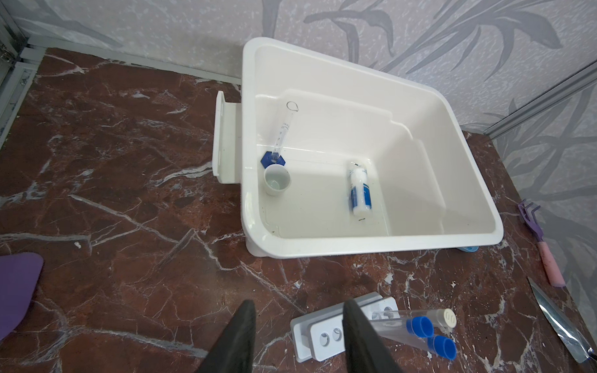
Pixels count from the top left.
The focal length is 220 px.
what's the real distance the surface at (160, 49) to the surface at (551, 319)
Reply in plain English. approx 38 in
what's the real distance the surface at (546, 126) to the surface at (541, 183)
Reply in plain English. approx 6 in
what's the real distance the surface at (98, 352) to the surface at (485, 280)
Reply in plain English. approx 26 in
